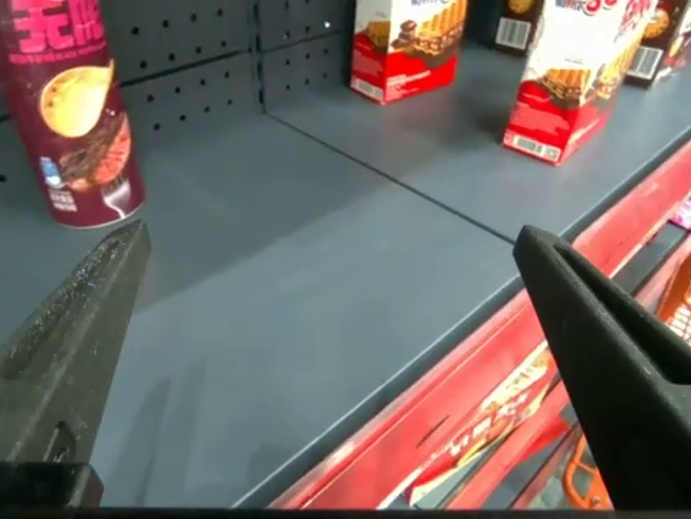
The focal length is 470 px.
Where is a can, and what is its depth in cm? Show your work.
Pixel: (41, 35)
Endpoints: (13, 118), (118, 92)
Size in the image = √((118 - 13)² + (118 - 92)²) = 108 px
Actual size ≈ 6.0 cm
Depth = focal length · actual size / size in the image = 470 · 6.0 / 108 = 26.1 cm
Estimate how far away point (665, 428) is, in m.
0.072
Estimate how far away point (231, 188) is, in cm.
34.0
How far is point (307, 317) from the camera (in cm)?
25.4
